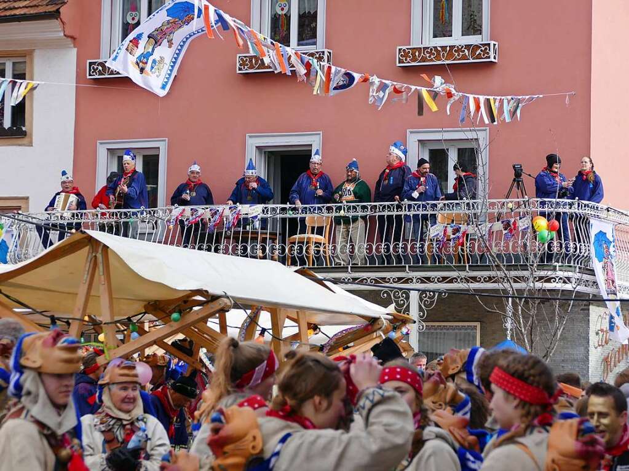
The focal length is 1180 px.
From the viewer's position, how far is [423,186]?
19.5 meters

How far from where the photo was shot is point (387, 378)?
525cm

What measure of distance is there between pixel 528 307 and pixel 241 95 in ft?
22.2

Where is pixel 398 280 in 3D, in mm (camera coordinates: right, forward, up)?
(1367, 19359, -734)

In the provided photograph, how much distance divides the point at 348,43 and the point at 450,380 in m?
15.1

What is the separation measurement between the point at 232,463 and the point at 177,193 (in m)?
16.5

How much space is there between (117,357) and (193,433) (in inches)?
113

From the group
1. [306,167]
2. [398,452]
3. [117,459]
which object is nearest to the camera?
[398,452]

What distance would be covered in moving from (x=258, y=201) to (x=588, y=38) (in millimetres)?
6238

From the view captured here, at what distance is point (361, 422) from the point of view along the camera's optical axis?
4734 mm

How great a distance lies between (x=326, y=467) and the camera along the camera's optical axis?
4527 millimetres

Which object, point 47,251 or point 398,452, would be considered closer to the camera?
point 398,452

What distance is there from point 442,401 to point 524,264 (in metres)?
12.7

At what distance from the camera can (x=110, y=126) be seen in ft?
74.3

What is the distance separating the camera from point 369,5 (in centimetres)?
2133

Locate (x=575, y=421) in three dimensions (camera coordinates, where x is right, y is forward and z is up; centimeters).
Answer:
(100, 455, -72)

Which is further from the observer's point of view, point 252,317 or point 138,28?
point 138,28

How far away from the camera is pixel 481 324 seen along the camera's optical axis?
786 inches

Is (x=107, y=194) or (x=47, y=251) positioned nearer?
(x=47, y=251)

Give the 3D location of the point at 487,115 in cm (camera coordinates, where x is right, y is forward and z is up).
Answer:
(265, 1816, 185)

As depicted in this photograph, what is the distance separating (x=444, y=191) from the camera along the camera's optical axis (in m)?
20.9

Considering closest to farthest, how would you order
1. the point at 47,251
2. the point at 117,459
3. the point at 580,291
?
the point at 117,459 → the point at 47,251 → the point at 580,291

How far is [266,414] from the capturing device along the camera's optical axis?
15.8 feet
